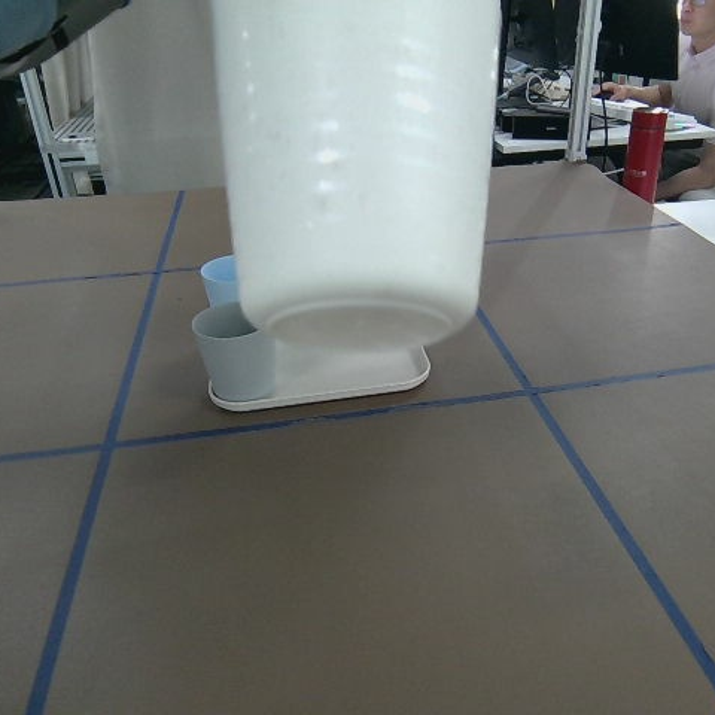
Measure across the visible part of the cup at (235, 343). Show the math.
Actual size ≈ 9.7 cm
Opposite edges: (223, 304), (254, 398)
Size in the image = √((254 - 223)² + (398 - 304)²) = 99 px
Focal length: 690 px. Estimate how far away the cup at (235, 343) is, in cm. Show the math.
Distance from the camera = focal length × actual size / size in the image = 690 × 9.7 / 99 = 67.6 cm
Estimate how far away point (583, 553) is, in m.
0.50
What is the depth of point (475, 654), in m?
0.43
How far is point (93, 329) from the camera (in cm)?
81.5
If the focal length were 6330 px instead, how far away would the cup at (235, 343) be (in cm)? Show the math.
Distance from the camera = focal length × actual size / size in the image = 6330 × 9.7 / 99 = 620.2 cm
